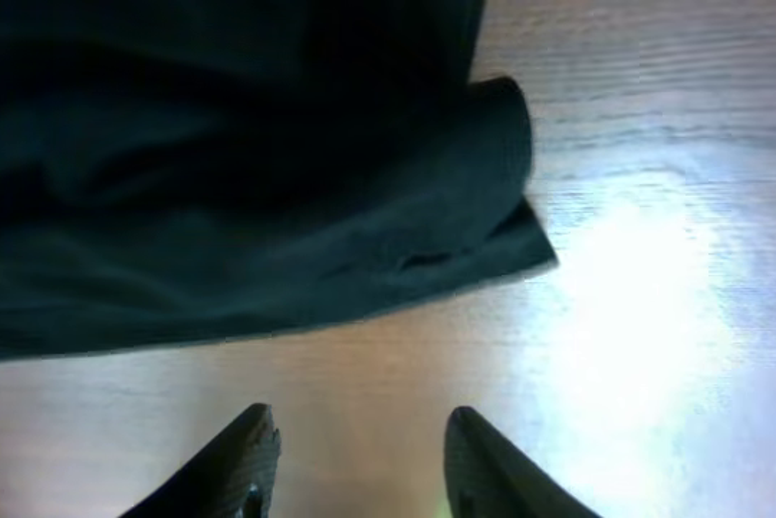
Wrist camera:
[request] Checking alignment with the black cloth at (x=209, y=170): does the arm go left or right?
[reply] left
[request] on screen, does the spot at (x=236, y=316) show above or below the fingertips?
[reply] above
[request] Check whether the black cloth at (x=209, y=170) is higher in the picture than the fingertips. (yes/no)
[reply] yes
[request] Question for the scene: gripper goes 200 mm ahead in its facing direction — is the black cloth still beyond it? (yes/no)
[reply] no
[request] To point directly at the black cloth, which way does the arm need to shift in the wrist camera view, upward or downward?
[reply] up
